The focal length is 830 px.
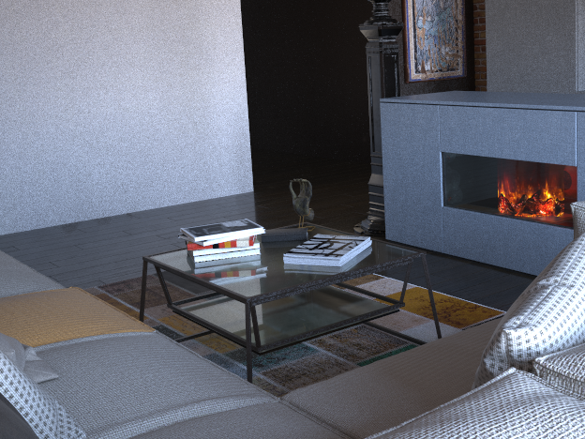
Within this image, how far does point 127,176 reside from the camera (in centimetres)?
621

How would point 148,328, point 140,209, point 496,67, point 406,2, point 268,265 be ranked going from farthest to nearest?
point 406,2
point 496,67
point 140,209
point 268,265
point 148,328

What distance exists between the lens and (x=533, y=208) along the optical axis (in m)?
3.92

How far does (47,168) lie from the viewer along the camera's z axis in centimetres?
588

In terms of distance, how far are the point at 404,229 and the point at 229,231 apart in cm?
182

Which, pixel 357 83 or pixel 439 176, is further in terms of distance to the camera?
pixel 357 83

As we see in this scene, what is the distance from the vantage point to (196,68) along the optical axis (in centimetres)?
638

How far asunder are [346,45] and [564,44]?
2.31 metres

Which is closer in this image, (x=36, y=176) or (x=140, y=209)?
(x=36, y=176)

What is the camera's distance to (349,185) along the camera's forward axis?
683 centimetres

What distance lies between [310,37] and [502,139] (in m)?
4.70

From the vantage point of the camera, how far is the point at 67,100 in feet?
19.3

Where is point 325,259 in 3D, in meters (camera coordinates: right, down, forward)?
(0.12, 0.14, 2.92)

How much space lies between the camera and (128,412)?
73.0 inches

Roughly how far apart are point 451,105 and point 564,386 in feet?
10.1

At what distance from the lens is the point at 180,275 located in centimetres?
296

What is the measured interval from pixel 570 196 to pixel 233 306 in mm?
1633

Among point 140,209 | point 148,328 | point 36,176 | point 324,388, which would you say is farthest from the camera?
point 140,209

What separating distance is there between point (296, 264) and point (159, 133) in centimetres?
357

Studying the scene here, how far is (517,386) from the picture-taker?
125 cm

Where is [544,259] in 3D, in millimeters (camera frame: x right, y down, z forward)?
(1200, 192, 3897)

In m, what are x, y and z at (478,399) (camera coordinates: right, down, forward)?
(0.27, 0.26, 1.22)
